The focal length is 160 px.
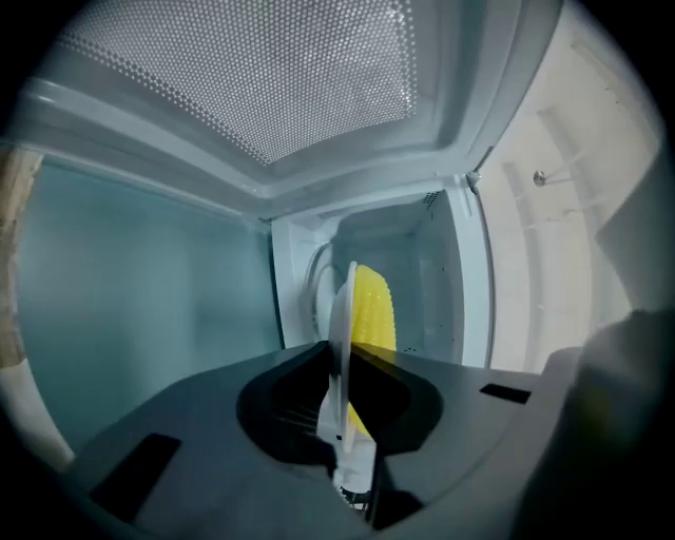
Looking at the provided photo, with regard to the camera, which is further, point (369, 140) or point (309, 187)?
point (309, 187)

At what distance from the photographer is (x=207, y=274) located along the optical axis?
116 mm

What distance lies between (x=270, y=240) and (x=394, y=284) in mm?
278

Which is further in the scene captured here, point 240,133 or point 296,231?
point 296,231

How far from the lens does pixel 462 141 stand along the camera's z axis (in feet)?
0.254

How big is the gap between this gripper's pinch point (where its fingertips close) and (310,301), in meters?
0.097

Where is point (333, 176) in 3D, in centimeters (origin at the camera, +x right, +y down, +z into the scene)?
(-0.2, -8.1, 12.8)

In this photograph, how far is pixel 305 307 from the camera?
18.9 cm

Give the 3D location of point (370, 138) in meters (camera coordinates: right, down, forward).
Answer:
(0.023, -0.087, 0.088)

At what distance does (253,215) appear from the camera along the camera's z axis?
0.166 meters

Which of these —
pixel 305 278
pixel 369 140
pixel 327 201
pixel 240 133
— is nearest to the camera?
pixel 240 133

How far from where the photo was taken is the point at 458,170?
0.354ft

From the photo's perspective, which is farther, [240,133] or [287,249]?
[287,249]

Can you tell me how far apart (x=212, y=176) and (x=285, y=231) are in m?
0.099

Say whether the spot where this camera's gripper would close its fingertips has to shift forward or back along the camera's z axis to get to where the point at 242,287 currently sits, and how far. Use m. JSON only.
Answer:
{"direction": "forward", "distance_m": 0.042}

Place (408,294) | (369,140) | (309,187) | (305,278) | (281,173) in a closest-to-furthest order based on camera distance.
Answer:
(369,140)
(281,173)
(309,187)
(305,278)
(408,294)

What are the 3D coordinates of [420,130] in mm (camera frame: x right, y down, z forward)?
(54, -90, 76)

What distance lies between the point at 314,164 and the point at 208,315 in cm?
15.4

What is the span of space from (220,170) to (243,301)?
12.3cm

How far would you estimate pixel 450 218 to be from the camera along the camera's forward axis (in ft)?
0.436

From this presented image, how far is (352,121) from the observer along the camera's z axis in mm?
74

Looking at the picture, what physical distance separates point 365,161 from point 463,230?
10.7 centimetres

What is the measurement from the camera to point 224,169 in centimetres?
9.3

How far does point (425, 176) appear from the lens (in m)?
0.124

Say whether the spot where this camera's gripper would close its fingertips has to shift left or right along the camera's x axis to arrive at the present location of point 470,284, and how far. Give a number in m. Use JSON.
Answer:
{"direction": "right", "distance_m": 0.117}

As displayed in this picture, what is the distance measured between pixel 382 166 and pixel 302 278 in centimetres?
14.6

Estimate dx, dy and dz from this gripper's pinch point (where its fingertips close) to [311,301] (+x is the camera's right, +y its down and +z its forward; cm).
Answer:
(-3.9, -1.2, 8.9)
